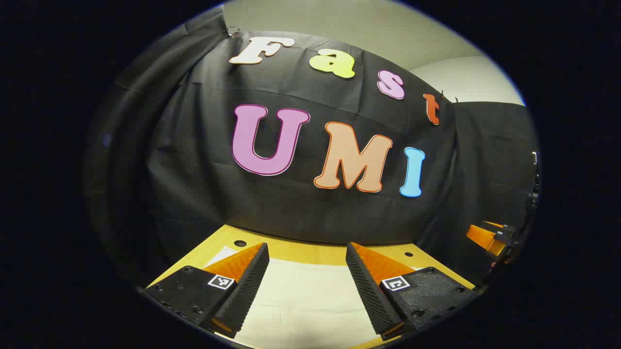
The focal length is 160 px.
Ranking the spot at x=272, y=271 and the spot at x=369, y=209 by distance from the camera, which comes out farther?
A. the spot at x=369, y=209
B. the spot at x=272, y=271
A
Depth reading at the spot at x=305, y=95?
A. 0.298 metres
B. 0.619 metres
B
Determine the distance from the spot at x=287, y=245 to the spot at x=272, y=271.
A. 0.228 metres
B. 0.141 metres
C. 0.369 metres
A
